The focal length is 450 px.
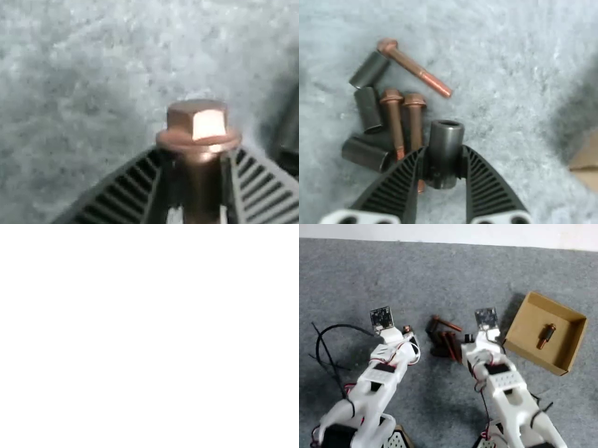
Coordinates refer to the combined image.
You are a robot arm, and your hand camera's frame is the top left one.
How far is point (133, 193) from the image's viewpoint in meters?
0.111

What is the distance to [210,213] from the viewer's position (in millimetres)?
118

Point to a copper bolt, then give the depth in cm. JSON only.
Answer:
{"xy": [196, 127], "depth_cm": 11.8}

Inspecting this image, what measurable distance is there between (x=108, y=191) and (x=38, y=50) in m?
0.069

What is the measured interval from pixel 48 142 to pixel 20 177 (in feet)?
0.044

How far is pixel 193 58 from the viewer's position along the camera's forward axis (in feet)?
0.562

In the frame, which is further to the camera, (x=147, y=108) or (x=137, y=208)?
(x=147, y=108)

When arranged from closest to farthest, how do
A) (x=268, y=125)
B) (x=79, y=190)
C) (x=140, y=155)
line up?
(x=140, y=155) < (x=79, y=190) < (x=268, y=125)

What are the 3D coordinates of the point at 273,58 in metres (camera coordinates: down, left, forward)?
(-0.022, -0.050, 0.180)

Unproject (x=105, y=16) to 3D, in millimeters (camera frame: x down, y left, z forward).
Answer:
(-35, 16, 169)

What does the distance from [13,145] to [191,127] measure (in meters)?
0.061

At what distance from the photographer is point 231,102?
16.9cm

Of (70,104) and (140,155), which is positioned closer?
(140,155)

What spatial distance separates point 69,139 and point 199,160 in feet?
0.173

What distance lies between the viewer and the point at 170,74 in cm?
16.7

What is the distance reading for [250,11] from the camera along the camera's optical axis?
0.185 metres

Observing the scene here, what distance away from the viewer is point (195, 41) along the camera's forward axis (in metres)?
0.174

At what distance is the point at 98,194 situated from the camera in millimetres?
108
